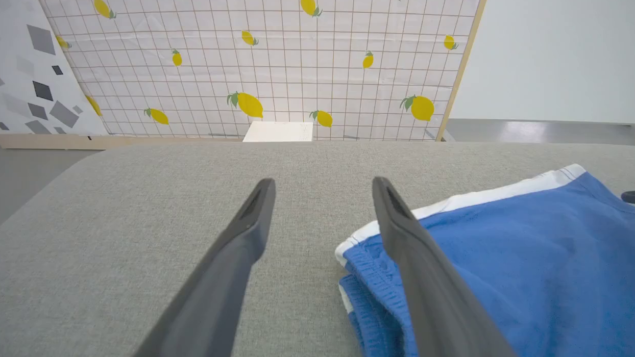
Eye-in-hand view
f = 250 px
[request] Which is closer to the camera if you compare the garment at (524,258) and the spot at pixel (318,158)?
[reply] the garment at (524,258)
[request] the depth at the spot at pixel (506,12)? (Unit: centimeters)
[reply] 80.4 cm
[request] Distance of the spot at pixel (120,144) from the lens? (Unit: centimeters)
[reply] 94.5 cm
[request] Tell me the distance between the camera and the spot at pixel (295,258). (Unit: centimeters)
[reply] 21.9 cm
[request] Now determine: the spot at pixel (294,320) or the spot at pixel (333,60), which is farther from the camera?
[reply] the spot at pixel (333,60)
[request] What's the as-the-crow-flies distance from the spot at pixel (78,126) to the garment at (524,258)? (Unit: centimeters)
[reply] 131.8 cm
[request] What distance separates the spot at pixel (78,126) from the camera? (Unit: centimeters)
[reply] 90.4 cm
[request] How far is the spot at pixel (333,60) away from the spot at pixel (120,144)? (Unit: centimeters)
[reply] 87.5 cm
